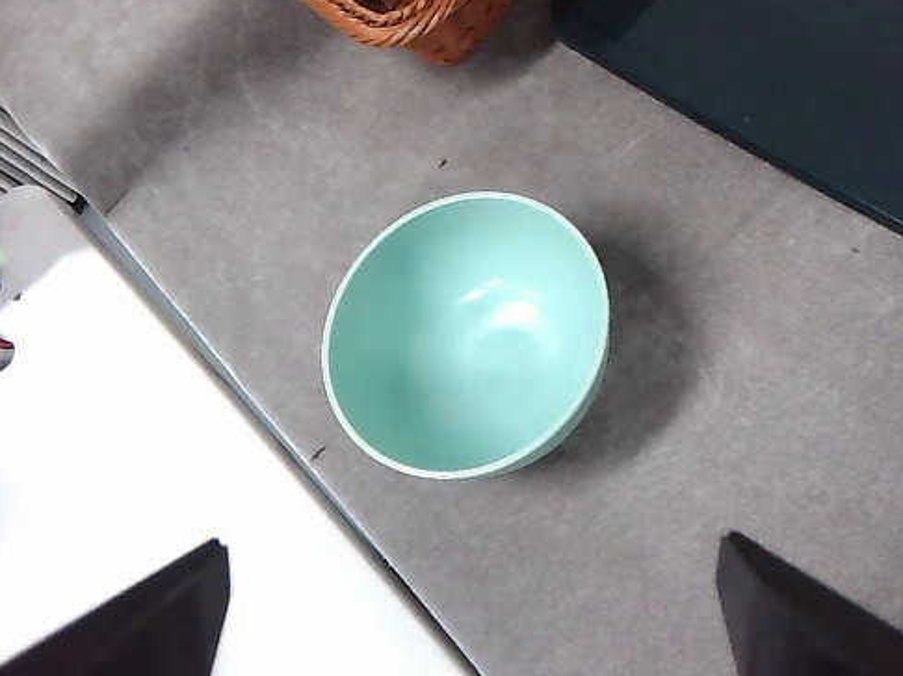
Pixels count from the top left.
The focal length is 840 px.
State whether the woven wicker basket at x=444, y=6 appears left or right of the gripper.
Left for the woven wicker basket at x=444, y=6.

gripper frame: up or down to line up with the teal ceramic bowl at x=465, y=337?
Move down.

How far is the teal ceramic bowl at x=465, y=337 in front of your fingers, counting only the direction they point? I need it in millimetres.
Estimated 256 mm.

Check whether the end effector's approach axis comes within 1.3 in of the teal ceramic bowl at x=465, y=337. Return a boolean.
False

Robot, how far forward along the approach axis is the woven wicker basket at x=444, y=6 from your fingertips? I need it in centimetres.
I'd say 30.3 cm.

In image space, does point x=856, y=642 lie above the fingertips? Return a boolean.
False.

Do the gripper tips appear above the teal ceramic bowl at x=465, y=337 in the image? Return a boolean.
False.

